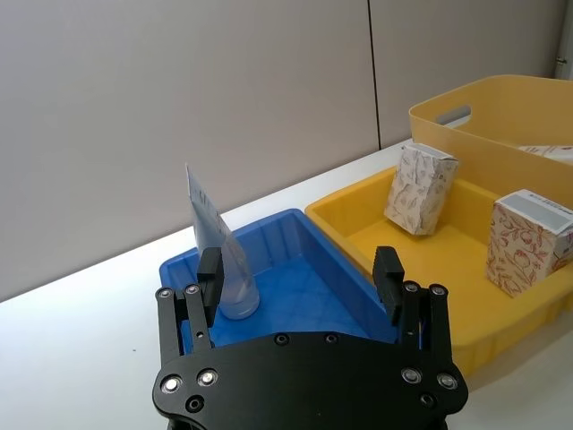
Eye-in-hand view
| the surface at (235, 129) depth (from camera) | 51 cm |
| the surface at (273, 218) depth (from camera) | 40 cm |
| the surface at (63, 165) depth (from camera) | 43 cm |
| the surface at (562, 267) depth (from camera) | 28 cm |
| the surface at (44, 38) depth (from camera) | 36 cm |
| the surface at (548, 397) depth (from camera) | 27 cm |
